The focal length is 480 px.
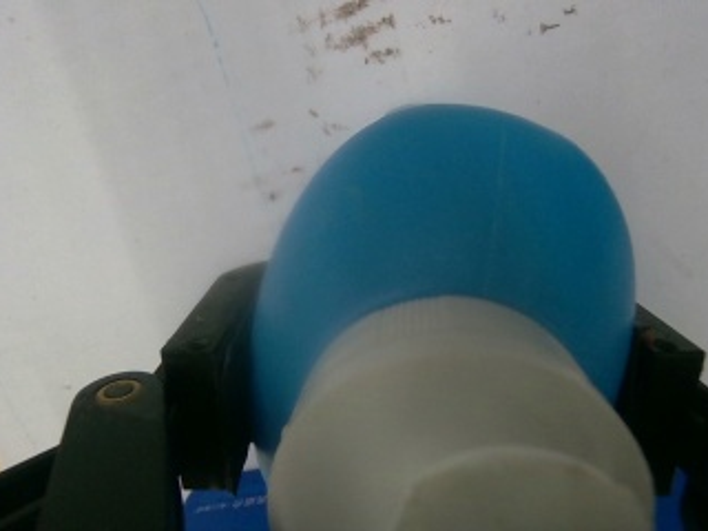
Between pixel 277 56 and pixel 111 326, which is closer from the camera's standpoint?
pixel 277 56

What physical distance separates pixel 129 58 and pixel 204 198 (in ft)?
0.226

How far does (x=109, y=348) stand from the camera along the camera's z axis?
0.843ft

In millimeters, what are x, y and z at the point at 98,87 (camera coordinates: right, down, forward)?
(-117, -81, 219)

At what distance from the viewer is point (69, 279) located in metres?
0.248

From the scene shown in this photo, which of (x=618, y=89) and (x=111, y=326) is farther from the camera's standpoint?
(x=111, y=326)

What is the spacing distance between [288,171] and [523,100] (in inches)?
4.26

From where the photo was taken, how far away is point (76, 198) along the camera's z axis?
23.5 cm

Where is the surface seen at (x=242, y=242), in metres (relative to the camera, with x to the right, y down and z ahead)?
(-0.054, -0.011, 0.233)

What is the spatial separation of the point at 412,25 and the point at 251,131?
0.084 m

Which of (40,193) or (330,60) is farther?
(40,193)

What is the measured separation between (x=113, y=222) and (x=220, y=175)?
0.060 m

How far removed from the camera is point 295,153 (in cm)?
22.0

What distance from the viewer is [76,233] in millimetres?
240

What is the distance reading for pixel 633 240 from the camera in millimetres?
219

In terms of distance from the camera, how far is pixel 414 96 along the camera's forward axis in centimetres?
21.0

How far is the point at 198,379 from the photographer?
0.074 m
